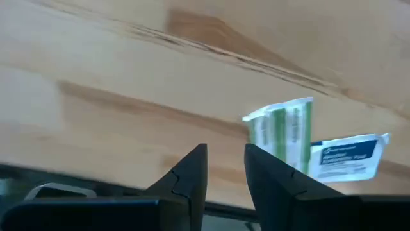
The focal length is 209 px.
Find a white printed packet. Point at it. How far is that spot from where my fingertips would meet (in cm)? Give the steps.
Where the fingertips would meet: at (228, 150), depth ≈ 10.9 cm
White printed packet: at (346, 157), depth ≈ 16.2 cm
Ahead = object depth - fingertip depth = 16.2 - 10.9 = 5.3 cm
Right of the fingertips ≈ 9.8 cm
Down from the fingertips ≈ 1.5 cm
Total distance = √(ahead² + right² + down²) = √(5.3² + 9.8² + 1.5²) = 11.2 cm
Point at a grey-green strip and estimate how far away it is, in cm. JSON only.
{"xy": [281, 139], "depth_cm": 14.8}
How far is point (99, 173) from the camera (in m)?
0.175
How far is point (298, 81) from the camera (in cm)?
12.1
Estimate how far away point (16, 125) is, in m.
0.144
